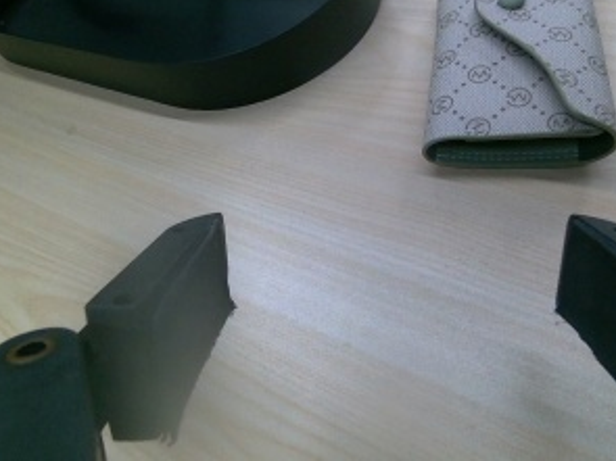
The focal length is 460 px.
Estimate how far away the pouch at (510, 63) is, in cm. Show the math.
Actual size ≈ 6.1 cm
Opposite edges: (433, 63), (604, 63)
Size in the image = 604 - 433 = 171 px
Depth = focal length · actual size / size in the image = 460 · 6.1 / 171 = 16.4 cm
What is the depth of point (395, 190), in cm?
17.5
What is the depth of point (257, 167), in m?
0.196
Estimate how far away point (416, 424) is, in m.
0.130
